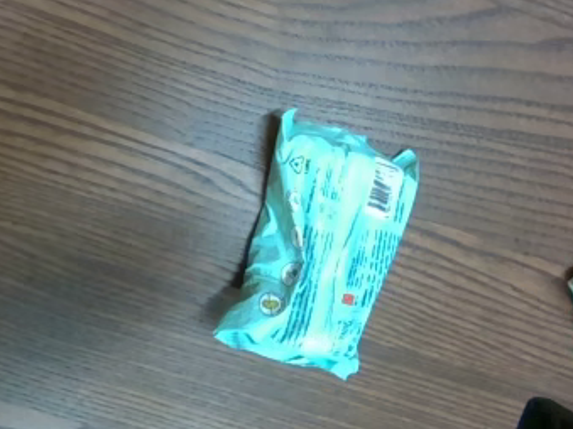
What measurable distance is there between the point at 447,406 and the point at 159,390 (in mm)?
168

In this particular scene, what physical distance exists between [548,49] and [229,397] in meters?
0.26

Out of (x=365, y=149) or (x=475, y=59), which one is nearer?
(x=365, y=149)

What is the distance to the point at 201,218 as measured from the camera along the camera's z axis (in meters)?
0.29

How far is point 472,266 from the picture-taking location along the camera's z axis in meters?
0.33

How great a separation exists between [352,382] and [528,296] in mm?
113

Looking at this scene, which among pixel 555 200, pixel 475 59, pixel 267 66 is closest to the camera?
pixel 267 66

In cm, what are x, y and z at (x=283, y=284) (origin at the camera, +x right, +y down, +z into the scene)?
(-0.2, 3.5, 27.3)

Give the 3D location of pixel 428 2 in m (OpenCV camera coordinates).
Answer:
(0.072, -0.110, 0.307)

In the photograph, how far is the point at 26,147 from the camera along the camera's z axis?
0.26m

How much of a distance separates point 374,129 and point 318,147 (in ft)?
0.15

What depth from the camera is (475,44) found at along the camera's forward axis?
12.46 inches

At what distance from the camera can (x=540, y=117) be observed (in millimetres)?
330

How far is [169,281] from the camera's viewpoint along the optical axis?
0.29 m

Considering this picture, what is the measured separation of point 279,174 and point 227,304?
77 mm

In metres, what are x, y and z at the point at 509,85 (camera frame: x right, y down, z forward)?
(0.118, -0.069, 0.324)

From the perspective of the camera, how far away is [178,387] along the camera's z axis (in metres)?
0.29

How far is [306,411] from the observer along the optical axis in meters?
0.32

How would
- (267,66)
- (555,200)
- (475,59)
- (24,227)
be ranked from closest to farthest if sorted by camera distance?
(24,227) → (267,66) → (475,59) → (555,200)

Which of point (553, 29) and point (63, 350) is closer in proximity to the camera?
point (63, 350)

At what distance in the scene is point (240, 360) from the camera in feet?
0.99

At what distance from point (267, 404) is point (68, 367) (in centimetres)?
11.3

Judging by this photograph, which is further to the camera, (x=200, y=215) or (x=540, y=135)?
(x=540, y=135)
